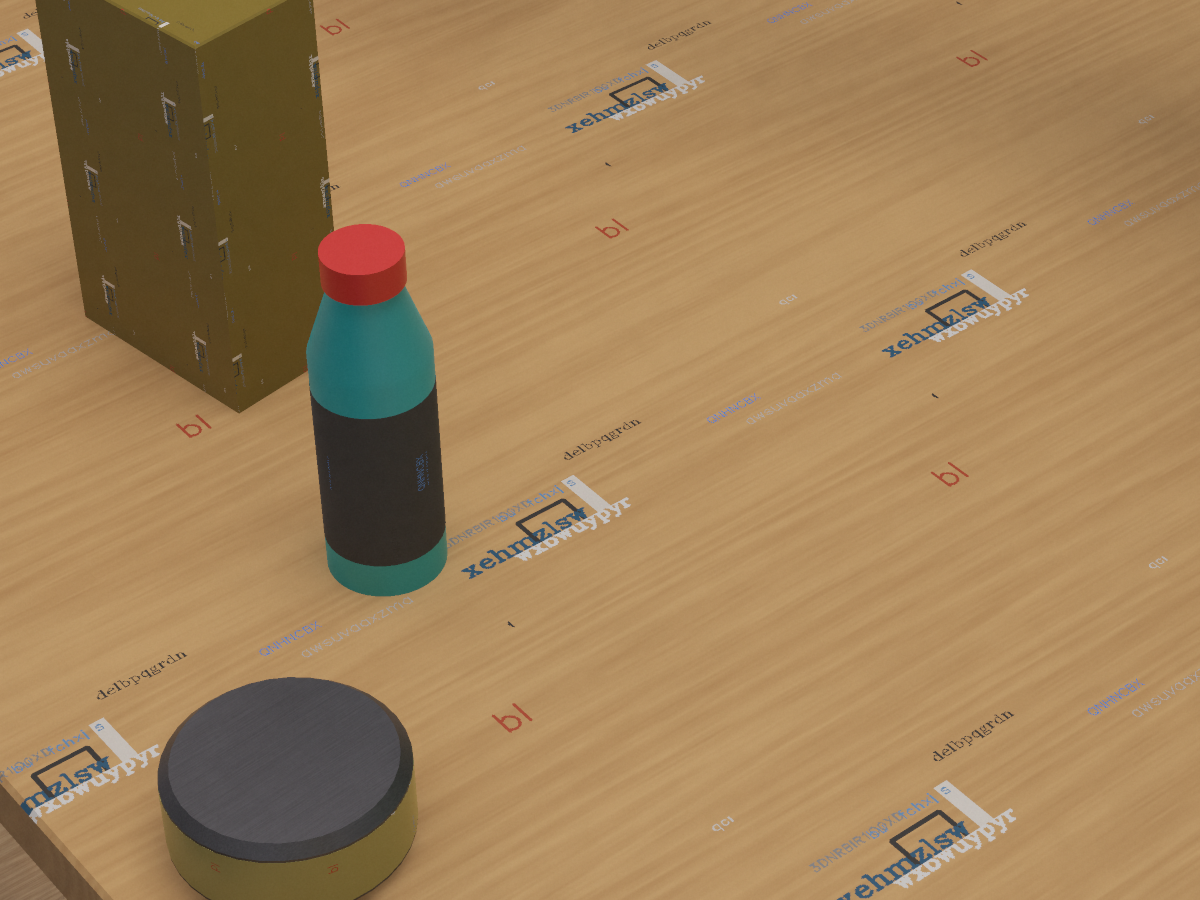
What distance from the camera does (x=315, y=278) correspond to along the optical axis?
1206 mm

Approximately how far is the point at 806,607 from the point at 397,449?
0.530ft

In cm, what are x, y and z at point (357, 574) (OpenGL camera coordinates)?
(-8.9, -4.6, -112.0)

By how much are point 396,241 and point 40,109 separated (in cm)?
38.2

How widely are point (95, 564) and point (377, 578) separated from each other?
109 millimetres

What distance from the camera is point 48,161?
134.7cm

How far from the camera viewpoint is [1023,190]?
1.316 metres

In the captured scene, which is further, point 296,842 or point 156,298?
point 156,298

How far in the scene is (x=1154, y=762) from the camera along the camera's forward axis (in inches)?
41.41

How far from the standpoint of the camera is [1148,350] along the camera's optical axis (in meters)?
1.229

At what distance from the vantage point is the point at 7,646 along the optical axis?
1.107 m

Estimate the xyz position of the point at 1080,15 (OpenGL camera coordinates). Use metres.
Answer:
(0.224, 0.203, -1.424)

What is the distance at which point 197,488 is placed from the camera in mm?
1174

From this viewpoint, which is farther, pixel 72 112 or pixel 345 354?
pixel 72 112

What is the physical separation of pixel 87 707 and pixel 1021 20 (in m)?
0.585

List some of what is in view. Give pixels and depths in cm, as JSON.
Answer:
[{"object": "bottle", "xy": [375, 418], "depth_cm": 107.0}]

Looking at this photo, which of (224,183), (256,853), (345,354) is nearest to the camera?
(256,853)

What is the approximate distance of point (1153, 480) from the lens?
1.167 m
